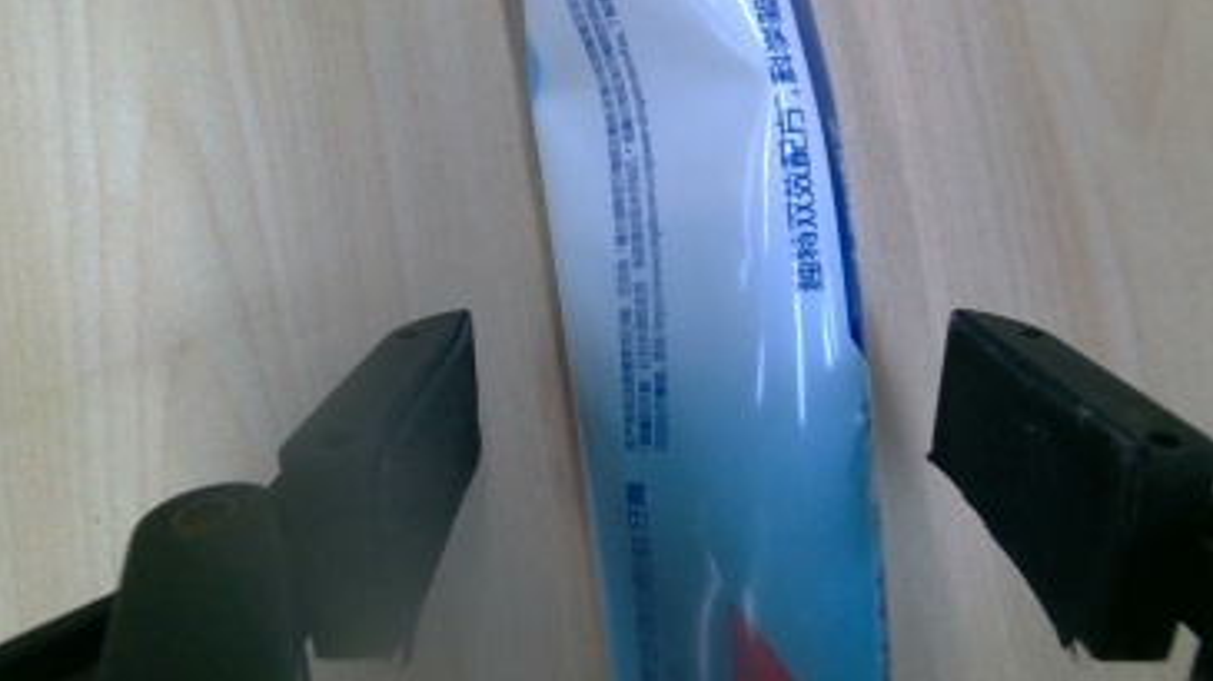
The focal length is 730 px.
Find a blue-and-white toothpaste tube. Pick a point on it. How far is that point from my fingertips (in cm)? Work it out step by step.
Where the fingertips would meet: at (700, 353), depth ~ 11.2 cm
Blue-and-white toothpaste tube: at (682, 94), depth ~ 9.1 cm
Forward = object depth - fingertip depth = 9.1 - 11.2 = -2.1 cm
Right of the fingertips ~ -0.4 cm
Down from the fingertips ~ -3.4 cm
Distance = sqrt(forward**2 + right**2 + down**2) = sqrt((-2.1)**2 + (-0.4)**2 + (-3.4)**2) = 4.0 cm
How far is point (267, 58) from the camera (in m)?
0.124
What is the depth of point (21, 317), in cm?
12.2
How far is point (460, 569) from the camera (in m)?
0.124
